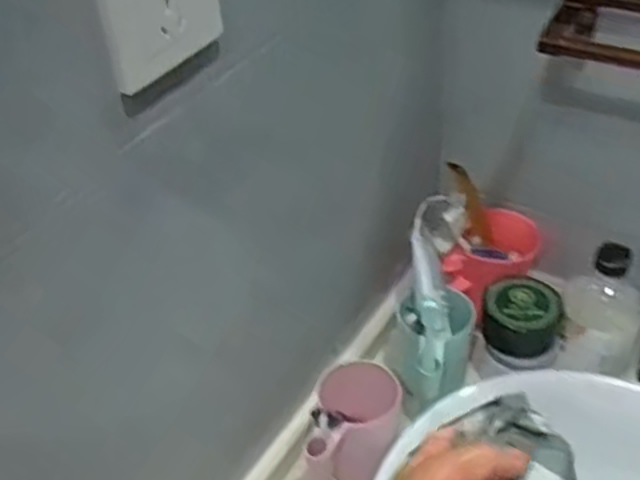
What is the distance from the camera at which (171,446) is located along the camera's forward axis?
66.8 cm

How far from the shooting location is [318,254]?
28.30 inches

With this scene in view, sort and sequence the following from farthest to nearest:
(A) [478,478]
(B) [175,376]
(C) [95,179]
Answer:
(B) [175,376] > (C) [95,179] > (A) [478,478]

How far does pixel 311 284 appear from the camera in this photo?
733 millimetres

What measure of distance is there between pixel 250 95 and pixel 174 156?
0.254 ft

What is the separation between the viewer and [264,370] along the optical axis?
0.734 m

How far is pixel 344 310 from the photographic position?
80.8 cm

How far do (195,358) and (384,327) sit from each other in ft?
0.940

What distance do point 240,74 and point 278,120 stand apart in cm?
6.8

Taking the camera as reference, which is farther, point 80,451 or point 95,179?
point 80,451

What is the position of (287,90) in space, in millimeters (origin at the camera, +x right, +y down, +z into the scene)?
(-25, -112, 577)

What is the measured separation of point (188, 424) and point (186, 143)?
28.3 centimetres

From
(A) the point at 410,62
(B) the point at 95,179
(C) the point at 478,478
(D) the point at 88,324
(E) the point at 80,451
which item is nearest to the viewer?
(C) the point at 478,478

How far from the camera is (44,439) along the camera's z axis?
1.772 feet

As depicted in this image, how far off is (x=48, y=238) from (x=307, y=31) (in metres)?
0.253

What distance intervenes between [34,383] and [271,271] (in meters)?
0.233

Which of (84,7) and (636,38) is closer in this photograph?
(84,7)

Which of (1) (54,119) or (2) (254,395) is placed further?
(2) (254,395)

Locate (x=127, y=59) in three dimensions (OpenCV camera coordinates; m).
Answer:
(-0.105, -0.098, 0.415)

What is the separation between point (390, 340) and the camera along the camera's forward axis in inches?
34.65

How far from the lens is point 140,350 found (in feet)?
1.921

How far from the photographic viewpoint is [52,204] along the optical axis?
418mm

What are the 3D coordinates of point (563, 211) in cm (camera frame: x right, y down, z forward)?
(25.4, -3.0, 82.8)
